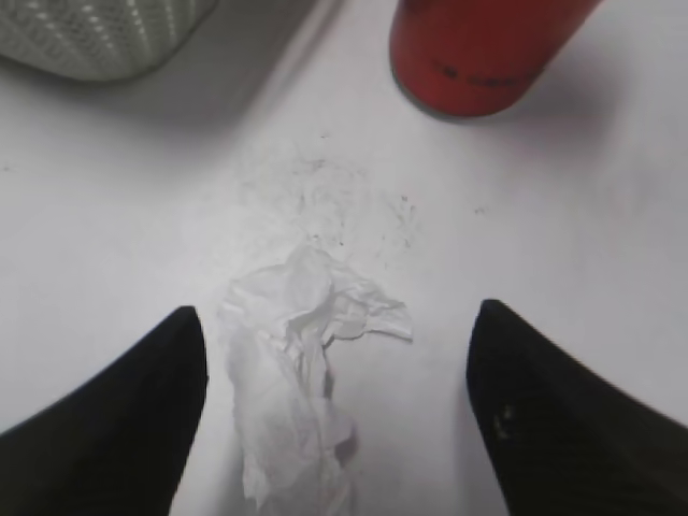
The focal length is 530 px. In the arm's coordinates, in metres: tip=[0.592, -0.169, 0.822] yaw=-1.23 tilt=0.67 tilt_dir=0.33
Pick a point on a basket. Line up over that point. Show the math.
Basket: pixel (96, 38)
Where the gripper would land: (337, 354)
Gap right in the image ~ -0.063 m
Gap up in the image ~ 0.081 m
Image right, in the arm's axes = (cos(yaw), sin(yaw)) = (cos(-1.23), sin(-1.23)) = (0.334, -0.942)
Image up, in the arm's axes = (-sin(yaw), cos(yaw)) = (0.942, 0.334)
Move = gap right * image right + gap up * image up = -0.063 * (0.334, -0.942) + 0.081 * (0.942, 0.334) = (0.055, 0.086) m
Goal = tip + move = (0.592, -0.169) + (0.055, 0.086) = (0.647, -0.083) m
Distance to move = sqrt(0.055**2 + 0.086**2) = 0.102 m
Lined up before moving (within 0.02 m)? 0.102 >= 0.02, so no
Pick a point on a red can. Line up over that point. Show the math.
Red can: pixel (485, 55)
Where the gripper would land: (337, 354)
Gap right in the image ~ 0.041 m
Gap up in the image ~ 0.079 m
Image right, in the arm's axes = (cos(yaw), sin(yaw)) = (cos(-1.23), sin(-1.23)) = (0.334, -0.942)
Image up, in the arm's axes = (-sin(yaw), cos(yaw)) = (0.942, 0.334)
Move = gap right * image right + gap up * image up = 0.041 * (0.334, -0.942) + 0.079 * (0.942, 0.334) = (0.088, -0.012) m
Goal = tip + move = (0.592, -0.169) + (0.088, -0.012) = (0.680, -0.181) m
Distance to move = sqrt(0.088**2 + (-0.012)**2) = 0.089 m
Lined up before moving (within 0.02 m)? 0.089 >= 0.02, so no
